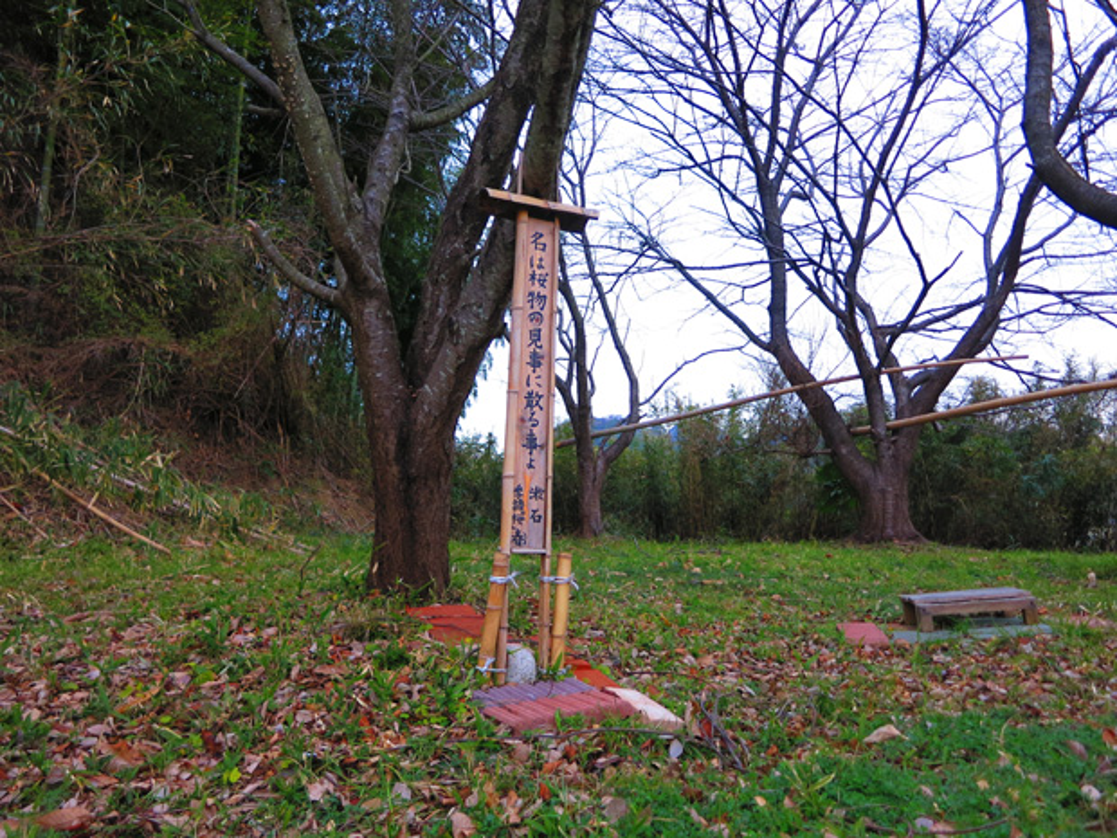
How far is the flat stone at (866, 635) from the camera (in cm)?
432.2
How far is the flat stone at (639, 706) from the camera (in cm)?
291.0
